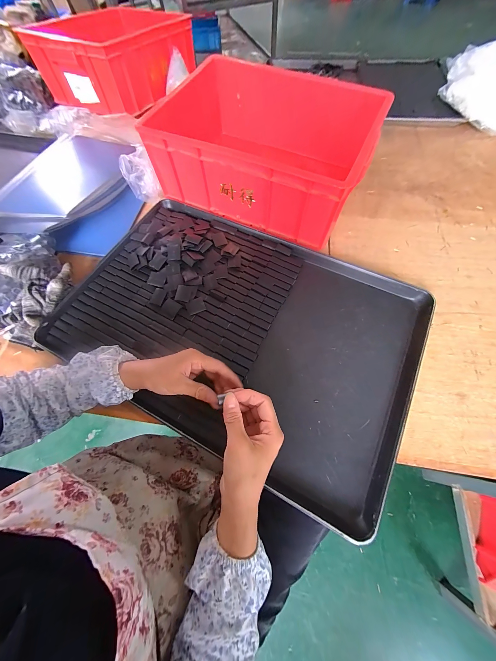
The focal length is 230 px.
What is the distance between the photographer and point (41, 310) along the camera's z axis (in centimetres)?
41.0

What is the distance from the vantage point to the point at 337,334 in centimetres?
40.7

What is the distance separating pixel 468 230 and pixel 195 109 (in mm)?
692

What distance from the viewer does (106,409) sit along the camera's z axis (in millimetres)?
375

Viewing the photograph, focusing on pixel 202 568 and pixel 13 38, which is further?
pixel 13 38

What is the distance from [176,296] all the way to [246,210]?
0.238 metres

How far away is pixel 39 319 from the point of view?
0.412 m

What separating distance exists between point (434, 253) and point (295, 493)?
52.1 cm

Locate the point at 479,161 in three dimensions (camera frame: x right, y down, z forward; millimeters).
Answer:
(591, -433, 591)

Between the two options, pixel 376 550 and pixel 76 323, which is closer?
pixel 76 323

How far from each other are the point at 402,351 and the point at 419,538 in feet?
3.040

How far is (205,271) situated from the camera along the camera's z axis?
45.1 centimetres

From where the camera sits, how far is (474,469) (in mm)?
318

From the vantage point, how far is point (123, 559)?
21.0 centimetres

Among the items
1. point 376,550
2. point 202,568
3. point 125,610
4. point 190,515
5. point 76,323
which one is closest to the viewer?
point 125,610

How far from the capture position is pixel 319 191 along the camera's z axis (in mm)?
375

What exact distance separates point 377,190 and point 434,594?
1.319 meters

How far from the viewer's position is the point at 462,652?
2.395 feet

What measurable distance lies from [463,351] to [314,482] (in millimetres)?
328

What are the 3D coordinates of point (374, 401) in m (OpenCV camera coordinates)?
(0.196, 0.110, 0.358)

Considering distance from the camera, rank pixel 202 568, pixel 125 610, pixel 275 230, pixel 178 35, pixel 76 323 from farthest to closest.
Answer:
pixel 178 35
pixel 275 230
pixel 76 323
pixel 202 568
pixel 125 610

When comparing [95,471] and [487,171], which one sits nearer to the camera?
[95,471]

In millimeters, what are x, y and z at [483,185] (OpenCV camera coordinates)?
(559, -343, 548)
